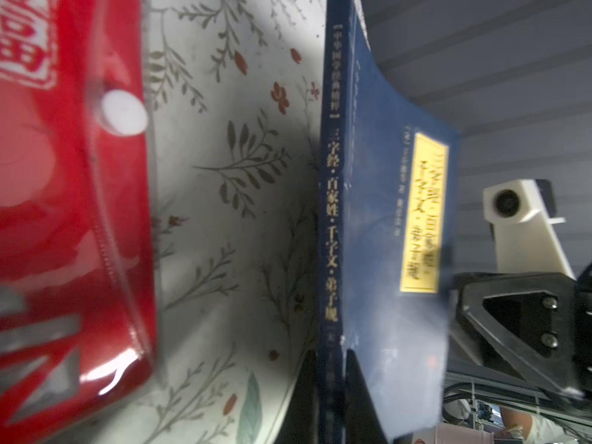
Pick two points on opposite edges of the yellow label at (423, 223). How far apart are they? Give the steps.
Real size ≈ 9.0 cm
Opposite edges: (418, 292), (431, 139)
Size in the image = sqrt((431 - 418)^2 + (292 - 139)^2) = 154 px
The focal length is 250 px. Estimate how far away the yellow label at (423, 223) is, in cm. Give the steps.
Distance from the camera = focal length * real size / size in the image = 250 * 9.0 / 154 = 14.6 cm
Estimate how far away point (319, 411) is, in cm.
7.6
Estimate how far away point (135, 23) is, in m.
0.084
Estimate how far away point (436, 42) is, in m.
0.331
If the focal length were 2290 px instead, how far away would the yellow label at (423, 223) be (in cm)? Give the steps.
Distance from the camera = focal length * real size / size in the image = 2290 * 9.0 / 154 = 133.8 cm
